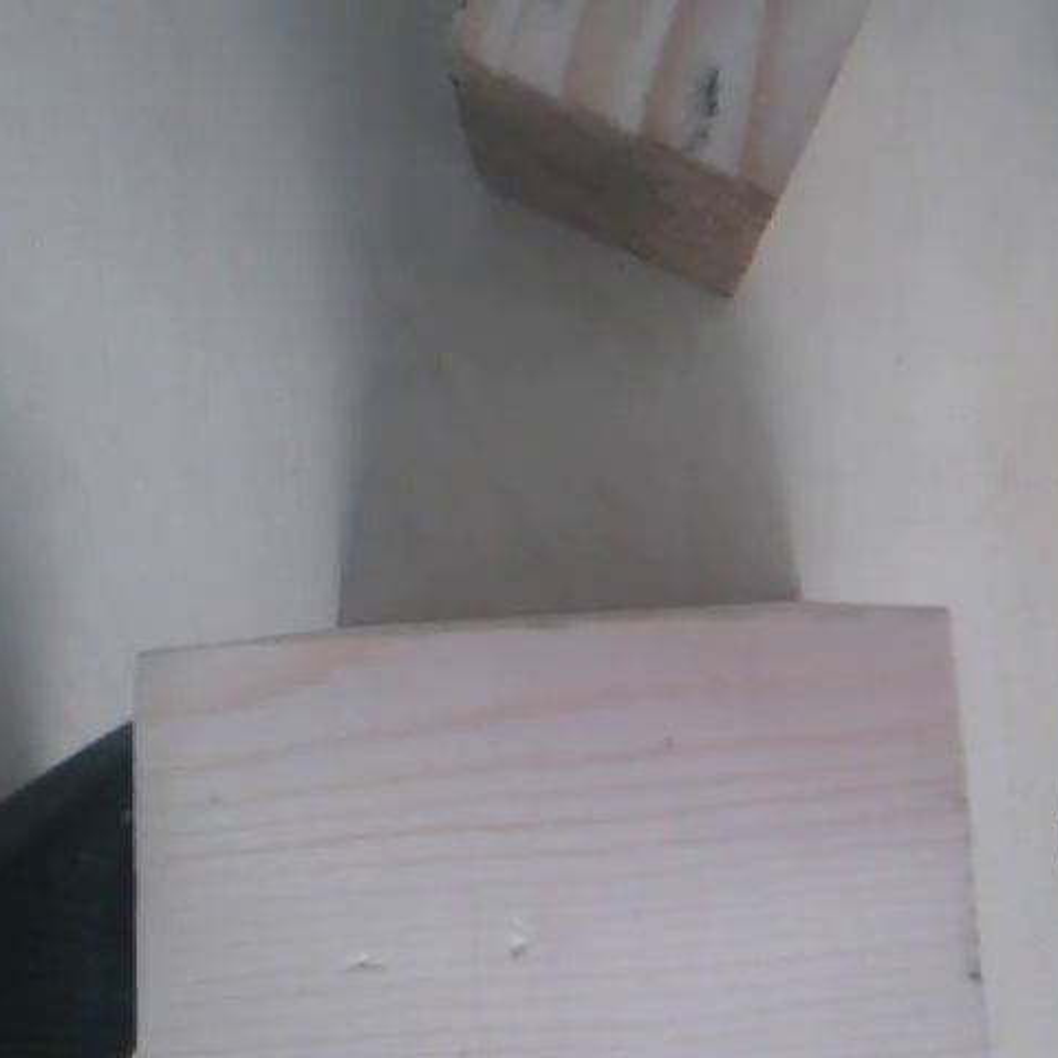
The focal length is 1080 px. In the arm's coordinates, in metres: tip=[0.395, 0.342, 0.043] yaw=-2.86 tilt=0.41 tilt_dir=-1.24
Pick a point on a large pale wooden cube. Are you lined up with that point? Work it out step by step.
Large pale wooden cube: pixel (655, 836)
Going straight down, the gripper lands at: (639, 789)
Error right in the picture ≈ 0.001 m
Error up in the picture ≈ 0.000 m
Picture right, in the arm's axes = (cos(yaw), sin(yaw)) = (cos(-2.86), sin(-2.86)) = (-0.961, -0.278)
Picture up, in the arm's axes = (-sin(yaw), cos(yaw)) = (0.278, -0.961)
Move = error right × picture right + error up × picture up = 0.001 × (-0.961, -0.278) + 0.000 × (0.278, -0.961) = (-0.001, 0.000) m
New position = tip + move = (0.395, 0.342) + (-0.001, 0.000) = (0.394, 0.342) m
Length of the move = √((-0.001)² + 0.000²) = 0.001 m
Lined up (within 0.02 m)? 0.001 < 0.02, so yes
